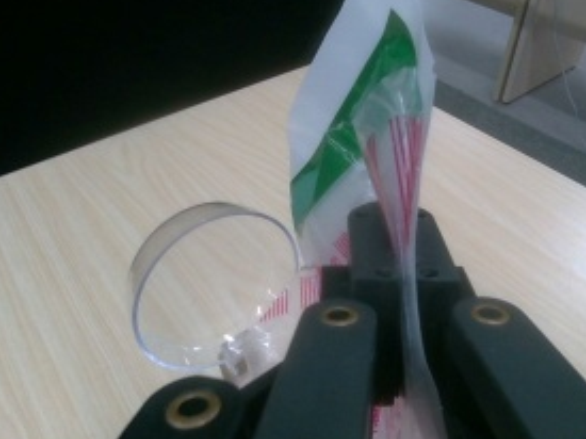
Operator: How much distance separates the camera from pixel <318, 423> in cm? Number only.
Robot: 5.2
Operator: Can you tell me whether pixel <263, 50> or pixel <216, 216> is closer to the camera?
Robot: pixel <216, 216>
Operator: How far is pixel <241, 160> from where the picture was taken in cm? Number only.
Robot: 51.4
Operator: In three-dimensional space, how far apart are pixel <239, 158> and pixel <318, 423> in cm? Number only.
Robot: 47.6
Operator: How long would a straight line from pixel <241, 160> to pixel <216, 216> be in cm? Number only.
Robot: 32.7
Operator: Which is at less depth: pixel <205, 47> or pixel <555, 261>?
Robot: pixel <555, 261>
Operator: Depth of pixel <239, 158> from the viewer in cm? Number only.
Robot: 51.6
